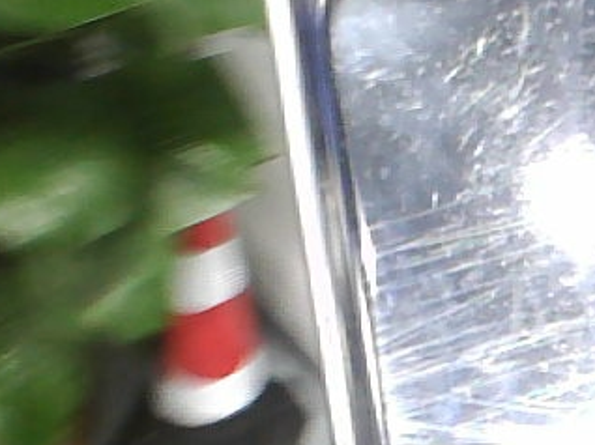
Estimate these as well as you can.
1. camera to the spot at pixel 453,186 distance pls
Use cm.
15.3 cm
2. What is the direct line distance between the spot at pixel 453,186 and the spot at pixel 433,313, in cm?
2.1 cm
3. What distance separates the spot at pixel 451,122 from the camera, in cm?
15.3 cm
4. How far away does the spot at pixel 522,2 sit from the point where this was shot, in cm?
15.7 cm
